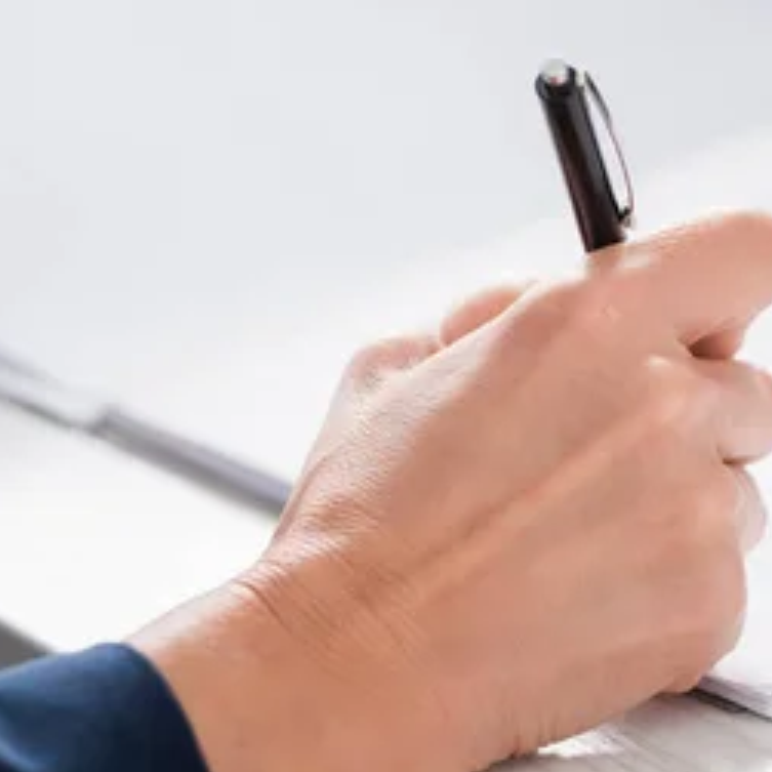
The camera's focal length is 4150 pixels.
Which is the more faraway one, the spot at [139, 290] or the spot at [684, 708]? spot at [139, 290]
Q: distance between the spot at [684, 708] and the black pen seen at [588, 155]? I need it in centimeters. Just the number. 11.2
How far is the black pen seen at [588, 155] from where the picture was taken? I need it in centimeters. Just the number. 82.0
